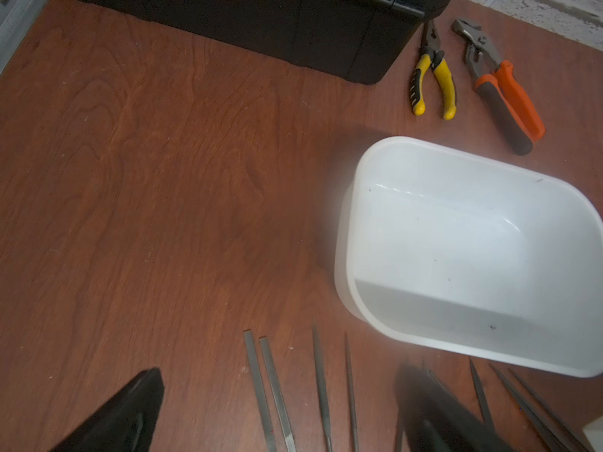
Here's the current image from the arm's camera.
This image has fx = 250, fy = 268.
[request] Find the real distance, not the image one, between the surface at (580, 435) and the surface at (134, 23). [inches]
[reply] About 25 in
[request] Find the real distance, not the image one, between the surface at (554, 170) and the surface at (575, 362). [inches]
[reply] About 9 in
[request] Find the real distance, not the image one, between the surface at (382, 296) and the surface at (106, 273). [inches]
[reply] About 10 in
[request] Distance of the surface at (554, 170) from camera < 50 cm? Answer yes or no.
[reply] Yes
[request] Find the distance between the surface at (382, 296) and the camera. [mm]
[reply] About 264 mm
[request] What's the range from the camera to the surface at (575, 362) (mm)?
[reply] About 249 mm
